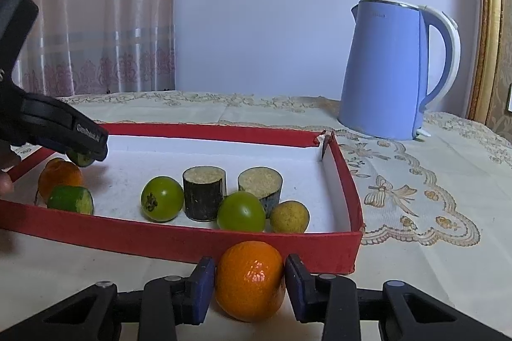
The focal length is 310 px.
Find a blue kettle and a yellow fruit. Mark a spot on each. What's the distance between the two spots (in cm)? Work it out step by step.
Blue kettle: pixel (395, 68), depth ≈ 42.8 cm
Yellow fruit: pixel (289, 216), depth ≈ 21.8 cm
Gap across the image ≈ 29.0 cm
Depth gap = 42.8 - 21.8 = 21.0 cm
Total distance = √(gap across the image² + depth gap²) = √(29.0² + 21.0²) = 35.8 cm
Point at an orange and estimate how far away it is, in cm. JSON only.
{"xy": [249, 281], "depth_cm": 14.9}
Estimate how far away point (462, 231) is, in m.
0.246
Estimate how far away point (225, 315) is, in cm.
16.6
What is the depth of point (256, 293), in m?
0.148
